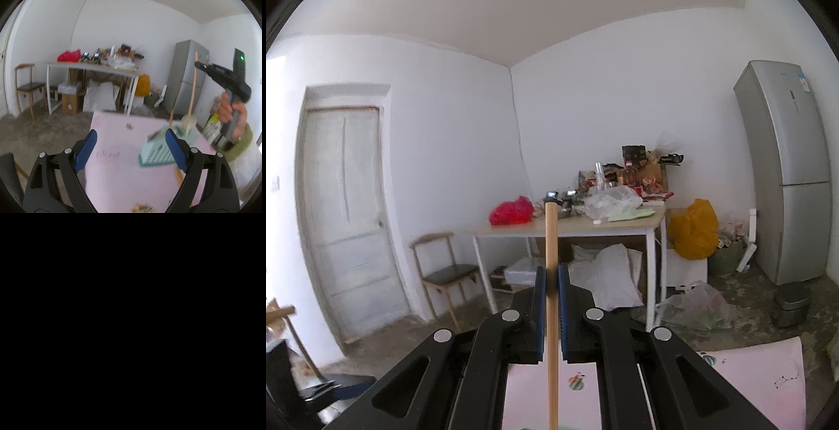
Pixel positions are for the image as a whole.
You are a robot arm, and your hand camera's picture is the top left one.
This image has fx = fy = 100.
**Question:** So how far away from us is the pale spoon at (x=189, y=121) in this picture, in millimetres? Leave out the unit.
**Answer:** 287

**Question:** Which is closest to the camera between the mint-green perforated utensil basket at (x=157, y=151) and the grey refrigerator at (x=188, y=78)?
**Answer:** mint-green perforated utensil basket

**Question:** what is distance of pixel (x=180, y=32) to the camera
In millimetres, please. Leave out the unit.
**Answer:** 1785

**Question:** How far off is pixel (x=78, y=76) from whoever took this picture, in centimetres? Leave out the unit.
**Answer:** 166.1

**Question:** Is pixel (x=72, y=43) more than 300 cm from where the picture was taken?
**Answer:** no

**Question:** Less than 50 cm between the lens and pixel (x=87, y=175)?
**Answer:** yes

